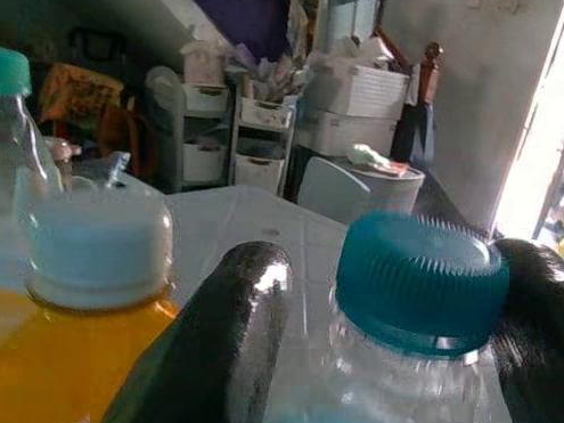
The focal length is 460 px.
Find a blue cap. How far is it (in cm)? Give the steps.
Position in the image: (421, 279)
Endpoints: (339, 262), (501, 311)
Apparent size = √((501 − 339)² + (311 − 262)²) = 169 px
True size ≈ 3.0 cm
Distance = focal length × true size / apparent size = 460 × 3.0 / 169 = 8.2 cm
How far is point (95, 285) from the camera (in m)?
0.10
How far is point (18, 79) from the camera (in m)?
0.18
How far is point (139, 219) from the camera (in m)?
0.10
